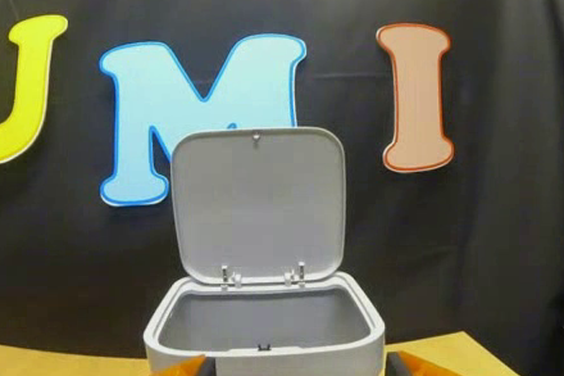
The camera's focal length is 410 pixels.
### Could you estimate how far the lid at pixel (257, 177) is from the camera (inches)? A rough figure will do. Just the number.
17

### Edge to edge, how wide is the lid at pixel (257, 177) (inches)? A rough figure will do. Just the number.
7

### So how far away from us is the grey desktop bin in this picture (inches)? A rough figure will do. Just the number.
18

